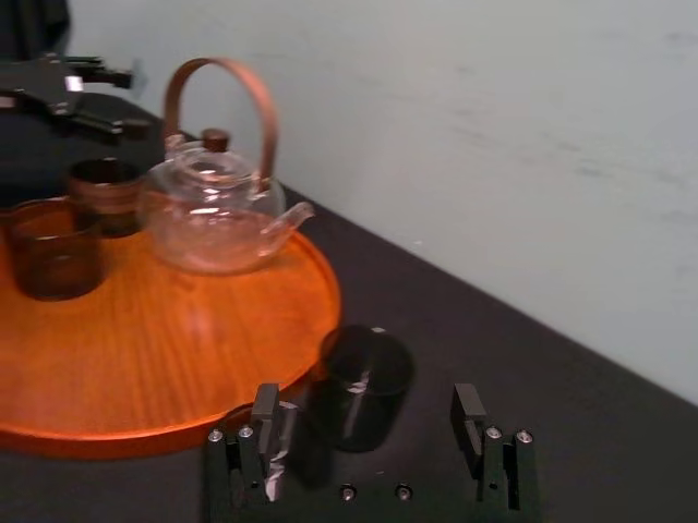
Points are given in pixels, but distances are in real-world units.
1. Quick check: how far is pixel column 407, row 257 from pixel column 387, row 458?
The distance is about 29.7 cm.
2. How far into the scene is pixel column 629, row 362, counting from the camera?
45.9 cm, roughly.
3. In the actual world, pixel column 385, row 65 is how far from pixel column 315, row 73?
Around 11.0 cm.
